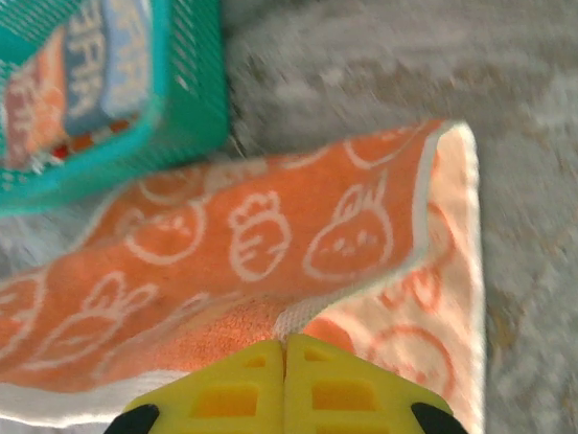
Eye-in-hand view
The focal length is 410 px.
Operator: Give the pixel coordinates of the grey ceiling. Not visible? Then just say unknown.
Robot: unknown
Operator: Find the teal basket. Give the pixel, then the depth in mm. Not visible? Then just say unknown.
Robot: 194,99, 268 mm
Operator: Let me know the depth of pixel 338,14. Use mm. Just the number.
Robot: 286
